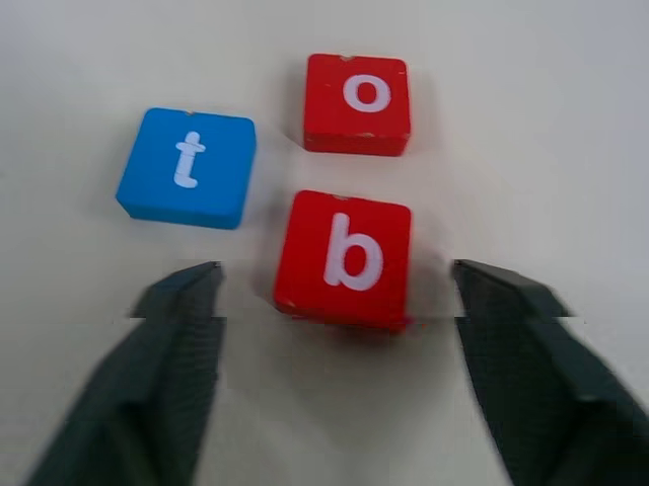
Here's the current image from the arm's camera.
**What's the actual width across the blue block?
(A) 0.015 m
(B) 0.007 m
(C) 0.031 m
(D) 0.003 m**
C

